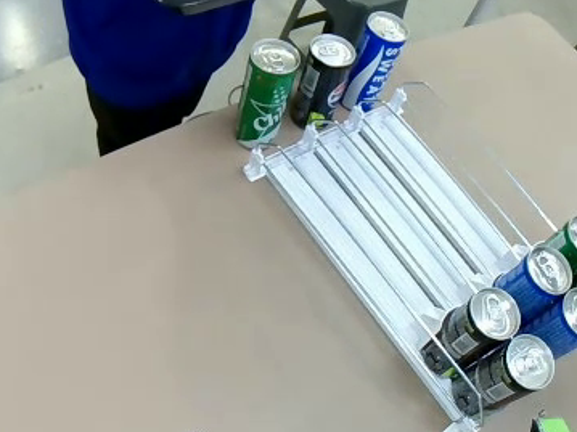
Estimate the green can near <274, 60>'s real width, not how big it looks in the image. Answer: approx. 5.0 centimeters
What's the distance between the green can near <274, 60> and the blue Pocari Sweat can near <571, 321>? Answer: approx. 38.8 centimeters
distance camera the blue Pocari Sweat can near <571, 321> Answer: approx. 50.9 centimeters
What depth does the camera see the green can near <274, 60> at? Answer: approx. 56.2 centimeters
